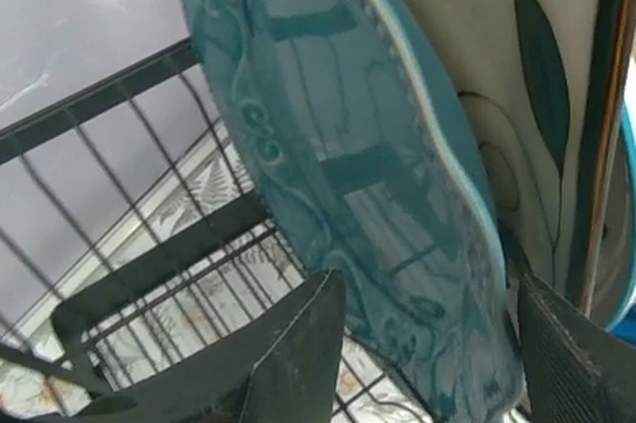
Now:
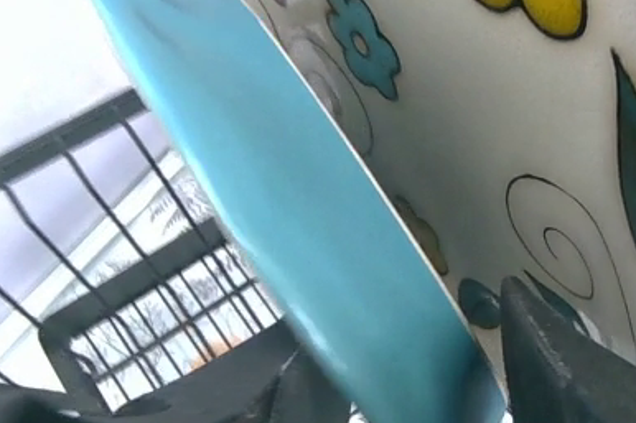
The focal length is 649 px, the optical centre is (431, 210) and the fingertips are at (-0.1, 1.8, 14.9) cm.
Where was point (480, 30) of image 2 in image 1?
out of view
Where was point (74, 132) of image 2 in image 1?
[85, 100]
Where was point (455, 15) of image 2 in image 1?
out of view
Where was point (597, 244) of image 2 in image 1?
[515, 144]
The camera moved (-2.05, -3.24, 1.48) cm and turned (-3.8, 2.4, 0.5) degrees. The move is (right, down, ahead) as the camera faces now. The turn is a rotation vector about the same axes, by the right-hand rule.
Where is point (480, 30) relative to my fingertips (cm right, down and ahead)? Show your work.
In image 1: out of view, so can't triangulate
Estimated depth ≈ 13.3 cm
Right of the camera = (x - centre x) × depth / focal length = (480 - 431) × 13.3 / 649 = 1.0 cm
Down from the camera = (y - centre y) × depth / focal length = (30 - 210) × 13.3 / 649 = -3.7 cm
From the fingertips = (right, down, depth) - fingertips = (1.0, -3.7, 13.3) - (-0.1, 1.8, 14.9) = (1.1, -5.5, -1.6) cm
Between the fingers? no
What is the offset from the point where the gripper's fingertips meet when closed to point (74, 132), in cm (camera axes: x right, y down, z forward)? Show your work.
In image 1: (85, 100)
Lens distortion: small
With the camera's turn undone = (85, 100) rotated by (3.8, -2.4, -0.5) degrees = (43, 55)
Disparity in y = 55 - 132 = -77 px
Pixels from centre = 55 - 210 = -155 px
Depth = (focal length × move down - pixels from centre × move ahead) / disparity = (649 × (-3.24) - (-155) × 1.48) / (-77) = (-2102.76 - (-229.4)) / (-77) = -1873.36 / (-77) = 24.3 cm
Right of the camera = (x - centre x) × depth / focal length = (74 - 431) × 24.3 / 649 = -13.4 cm
Down from the camera = (y - centre y) × depth / focal length = (132 - 210) × 24.3 / 649 = -2.9 cm
From the fingertips = (right, down, depth) - fingertips = (-13.4, -2.9, 24.3) - (-0.1, 1.8, 14.9) = (-13.3, -4.7, 9.4) cm
Between the fingers? no
